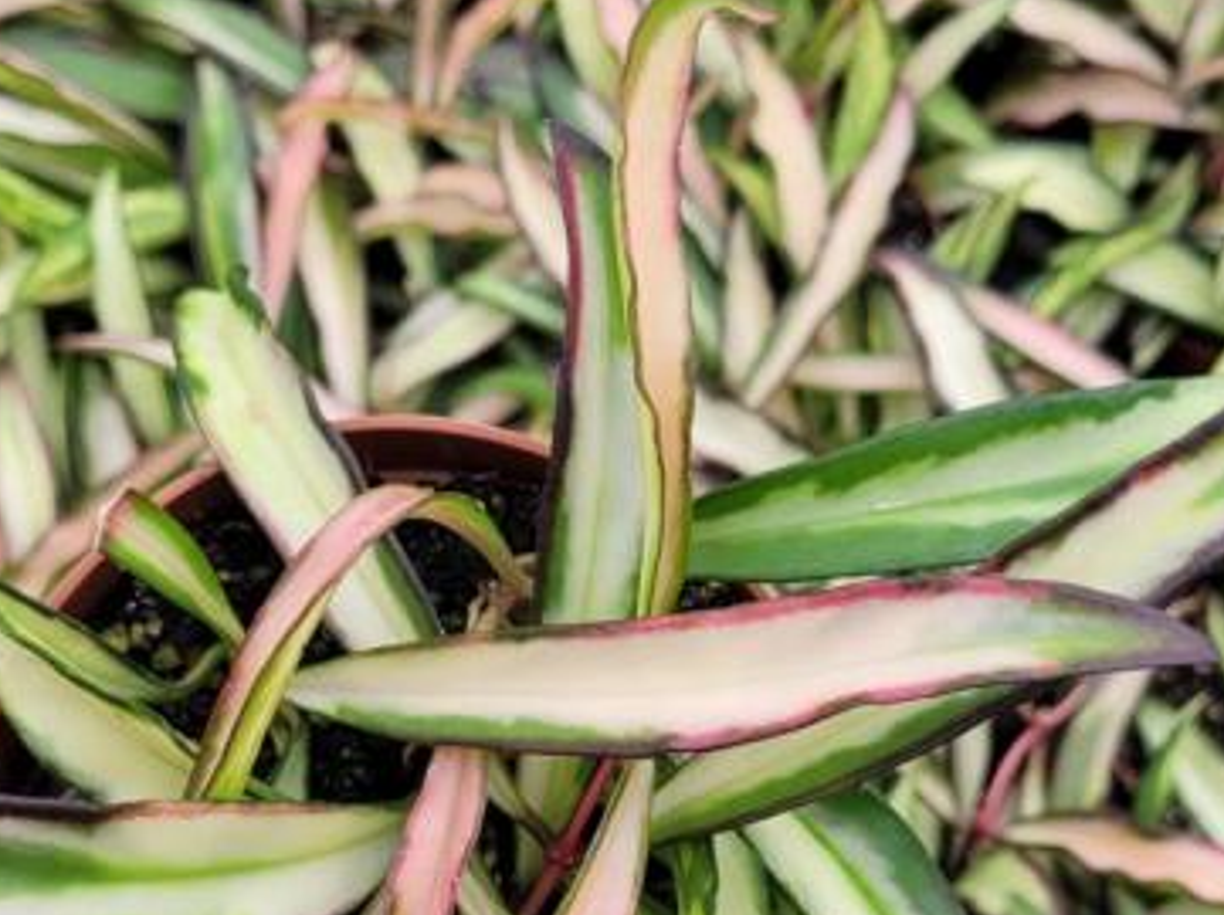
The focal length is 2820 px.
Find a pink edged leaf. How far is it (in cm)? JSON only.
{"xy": [740, 665], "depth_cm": 27.7}
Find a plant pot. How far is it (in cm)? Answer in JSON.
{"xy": [218, 499], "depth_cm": 36.2}
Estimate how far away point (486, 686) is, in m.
0.284
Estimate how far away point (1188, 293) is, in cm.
48.3
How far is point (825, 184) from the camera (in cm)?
47.1
